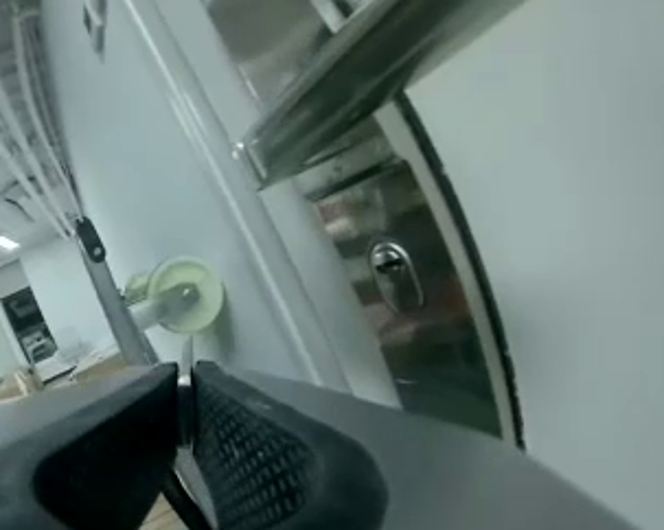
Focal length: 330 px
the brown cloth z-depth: not visible
